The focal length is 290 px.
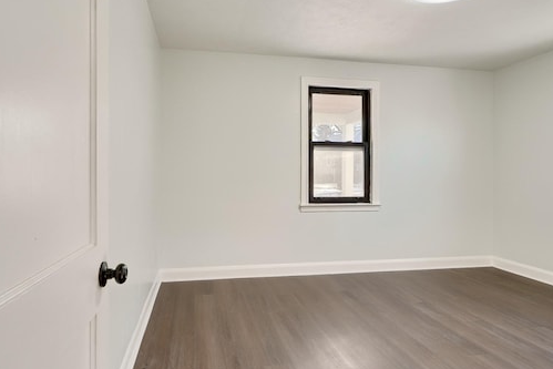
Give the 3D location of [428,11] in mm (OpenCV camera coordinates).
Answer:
(1214, -1403, 2444)

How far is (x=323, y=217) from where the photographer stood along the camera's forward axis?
347 cm

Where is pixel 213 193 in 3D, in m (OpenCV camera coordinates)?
(-0.70, 0.09, 3.16)

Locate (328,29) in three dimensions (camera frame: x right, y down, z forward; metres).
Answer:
(0.46, -1.41, 2.68)

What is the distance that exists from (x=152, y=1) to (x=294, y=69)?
1.64m

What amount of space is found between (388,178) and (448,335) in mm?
1832

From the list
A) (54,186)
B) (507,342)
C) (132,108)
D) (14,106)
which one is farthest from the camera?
(507,342)

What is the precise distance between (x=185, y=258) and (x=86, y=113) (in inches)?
105

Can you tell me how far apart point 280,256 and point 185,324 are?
1390mm

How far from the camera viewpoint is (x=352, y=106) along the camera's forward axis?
3.64m

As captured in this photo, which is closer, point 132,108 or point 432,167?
point 132,108

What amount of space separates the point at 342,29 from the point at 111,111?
2244mm

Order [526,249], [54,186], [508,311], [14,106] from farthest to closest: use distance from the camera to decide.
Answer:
[526,249] > [508,311] > [54,186] > [14,106]

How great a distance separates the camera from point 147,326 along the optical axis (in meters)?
2.13

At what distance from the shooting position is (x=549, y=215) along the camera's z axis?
3.38 m

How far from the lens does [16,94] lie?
16.8 inches

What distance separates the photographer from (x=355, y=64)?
3.51 meters

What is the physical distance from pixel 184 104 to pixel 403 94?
2.60 m

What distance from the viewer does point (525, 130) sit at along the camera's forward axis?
358 cm

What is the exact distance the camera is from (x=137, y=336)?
1854 millimetres

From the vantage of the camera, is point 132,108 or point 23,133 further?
point 132,108

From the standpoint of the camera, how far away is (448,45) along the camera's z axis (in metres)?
3.13
